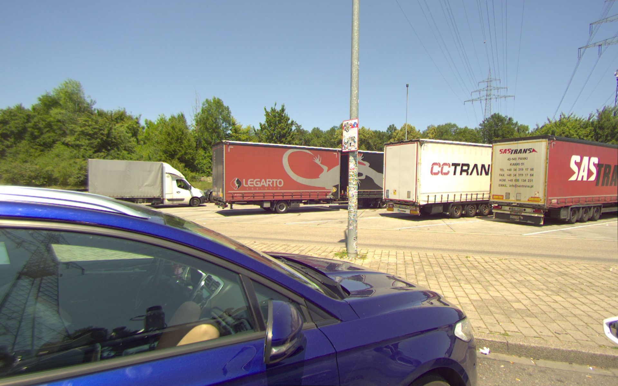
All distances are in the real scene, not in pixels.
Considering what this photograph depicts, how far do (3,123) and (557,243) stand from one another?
172ft

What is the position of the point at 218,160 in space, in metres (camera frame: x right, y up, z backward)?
(-5.19, 1.89, -17.77)

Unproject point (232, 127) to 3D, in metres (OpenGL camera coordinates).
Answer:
(-10.53, 8.70, -42.32)

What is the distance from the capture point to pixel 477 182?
18.4 m

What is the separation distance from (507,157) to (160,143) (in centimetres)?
3658

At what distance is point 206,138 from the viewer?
1623 inches

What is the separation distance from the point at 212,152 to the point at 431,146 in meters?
12.5

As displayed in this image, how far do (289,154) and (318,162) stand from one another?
213 cm

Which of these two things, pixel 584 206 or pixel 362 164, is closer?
pixel 584 206

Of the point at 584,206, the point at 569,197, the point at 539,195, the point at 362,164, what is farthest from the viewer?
the point at 362,164

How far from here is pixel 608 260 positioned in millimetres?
7135

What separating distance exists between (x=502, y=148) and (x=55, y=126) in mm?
51449

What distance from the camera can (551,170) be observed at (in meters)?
14.5

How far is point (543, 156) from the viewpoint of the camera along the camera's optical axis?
14.1 meters

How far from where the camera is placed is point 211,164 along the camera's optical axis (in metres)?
19.3

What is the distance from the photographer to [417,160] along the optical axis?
15848 mm

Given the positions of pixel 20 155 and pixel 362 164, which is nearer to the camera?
pixel 362 164

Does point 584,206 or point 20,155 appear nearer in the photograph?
point 584,206

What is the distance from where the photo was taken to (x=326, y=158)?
67.6 ft

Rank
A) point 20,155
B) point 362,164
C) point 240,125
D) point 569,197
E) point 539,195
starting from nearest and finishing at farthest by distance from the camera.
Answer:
1. point 539,195
2. point 569,197
3. point 362,164
4. point 20,155
5. point 240,125

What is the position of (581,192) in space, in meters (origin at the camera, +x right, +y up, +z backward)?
(13.87, 0.14, -16.26)

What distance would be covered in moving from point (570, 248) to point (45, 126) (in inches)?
2176

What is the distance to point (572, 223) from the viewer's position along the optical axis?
1476 centimetres
